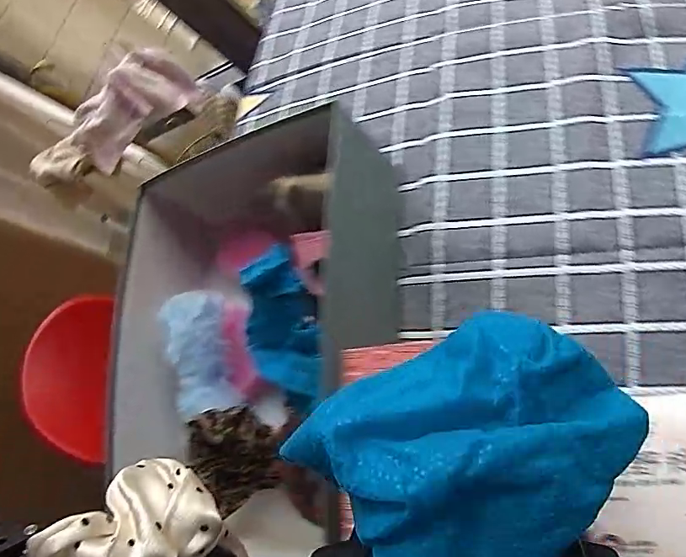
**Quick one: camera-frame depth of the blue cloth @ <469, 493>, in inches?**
Around 3.1 in

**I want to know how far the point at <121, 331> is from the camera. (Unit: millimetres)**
Around 384 mm

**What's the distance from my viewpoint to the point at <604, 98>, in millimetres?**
Around 332 mm

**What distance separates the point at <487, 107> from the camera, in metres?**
Around 0.380 m

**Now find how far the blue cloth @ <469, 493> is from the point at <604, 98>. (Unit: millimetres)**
Around 348 mm

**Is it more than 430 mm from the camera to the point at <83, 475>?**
Yep

